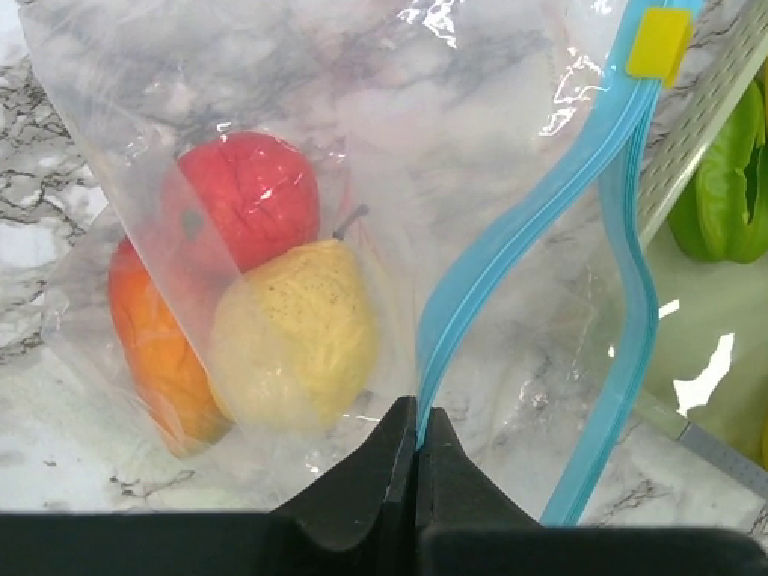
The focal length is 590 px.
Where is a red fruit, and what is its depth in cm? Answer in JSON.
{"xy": [252, 181], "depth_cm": 24.4}
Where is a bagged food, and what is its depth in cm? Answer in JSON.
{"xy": [329, 159], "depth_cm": 31.6}
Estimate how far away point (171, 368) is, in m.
0.25
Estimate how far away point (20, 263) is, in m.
0.30
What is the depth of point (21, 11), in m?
0.29
